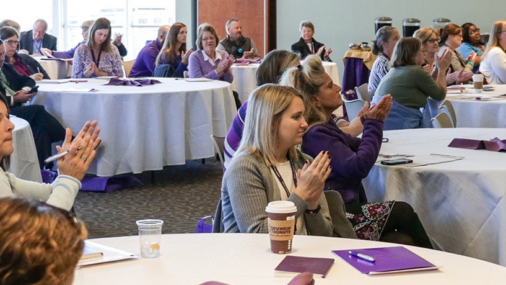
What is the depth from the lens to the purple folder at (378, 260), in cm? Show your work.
Edges: (332, 251), (436, 268)
Actual span across the view ≈ 30.2 cm
Span in pixels = √((436 - 332)² + (268 - 251)²) = 105 px
Focal length ≈ 1100 px
Depth = focal length × actual span / span in pixels = 1100 × 30.2 / 105 = 316.4 cm
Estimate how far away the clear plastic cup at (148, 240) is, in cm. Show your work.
Edges: (149, 218), (149, 258)
Actual span across the view ≈ 11.9 cm
Span in pixels = 258 - 218 = 40 px
Depth = focal length × actual span / span in pixels = 1100 × 11.9 / 40 = 327.2 cm
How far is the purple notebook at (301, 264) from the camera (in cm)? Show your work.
Edges: (278, 264), (330, 269)
Actual span across the view ≈ 14.9 cm
Span in pixels = √((330 - 278)² + (269 - 264)²) = 52 px
Depth = focal length × actual span / span in pixels = 1100 × 14.9 / 52 = 315.2 cm
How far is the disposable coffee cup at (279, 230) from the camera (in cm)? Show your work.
Edges: (281, 200), (281, 253)
Actual span across the view ≈ 16.2 cm
Span in pixels = 253 - 200 = 53 px
Depth = focal length × actual span / span in pixels = 1100 × 16.2 / 53 = 336.2 cm
